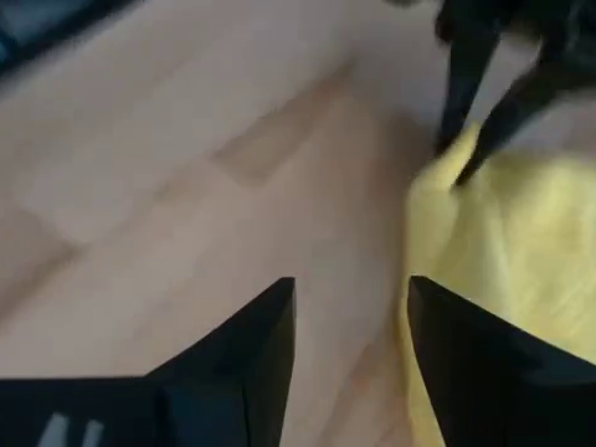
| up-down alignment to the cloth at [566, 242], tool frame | Down: 24 millimetres |
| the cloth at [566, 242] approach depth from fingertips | 92 millimetres |
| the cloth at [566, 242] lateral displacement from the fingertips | Right: 116 millimetres |
